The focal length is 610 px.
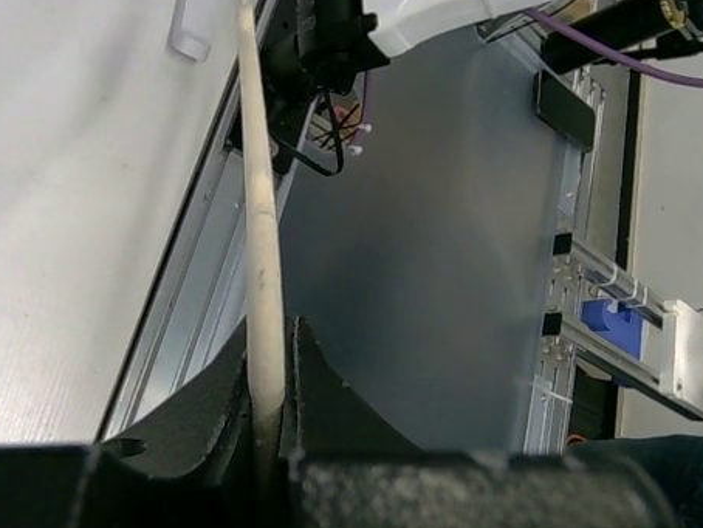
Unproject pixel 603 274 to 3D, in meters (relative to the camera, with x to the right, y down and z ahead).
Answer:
(0.353, 0.015, 0.887)

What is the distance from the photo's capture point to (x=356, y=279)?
63.5cm

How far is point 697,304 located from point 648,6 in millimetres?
1744

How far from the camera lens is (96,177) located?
0.47 m

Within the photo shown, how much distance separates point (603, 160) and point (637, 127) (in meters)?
0.28

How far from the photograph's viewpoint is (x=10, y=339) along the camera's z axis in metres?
0.42

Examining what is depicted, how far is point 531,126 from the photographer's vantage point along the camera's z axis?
87.4 centimetres

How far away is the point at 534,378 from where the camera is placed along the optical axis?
799 mm

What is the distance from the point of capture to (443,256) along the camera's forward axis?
723 mm

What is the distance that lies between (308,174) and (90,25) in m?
0.24

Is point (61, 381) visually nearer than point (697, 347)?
Yes

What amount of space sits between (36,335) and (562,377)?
654 mm

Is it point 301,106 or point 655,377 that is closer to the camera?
point 301,106

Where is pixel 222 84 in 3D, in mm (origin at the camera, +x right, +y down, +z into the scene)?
(-121, -167, 558)

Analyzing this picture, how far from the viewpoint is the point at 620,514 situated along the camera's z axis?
0.03m

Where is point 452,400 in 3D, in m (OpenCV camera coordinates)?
(0.113, 0.154, 0.701)

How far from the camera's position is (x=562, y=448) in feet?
2.65

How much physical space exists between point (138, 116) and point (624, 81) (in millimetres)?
2816

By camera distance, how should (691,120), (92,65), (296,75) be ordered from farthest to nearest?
(691,120)
(296,75)
(92,65)

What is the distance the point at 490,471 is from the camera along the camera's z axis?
3.4 centimetres

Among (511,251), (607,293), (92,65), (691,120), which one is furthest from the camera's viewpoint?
(691,120)

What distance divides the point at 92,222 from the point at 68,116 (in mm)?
86

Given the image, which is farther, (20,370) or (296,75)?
(296,75)
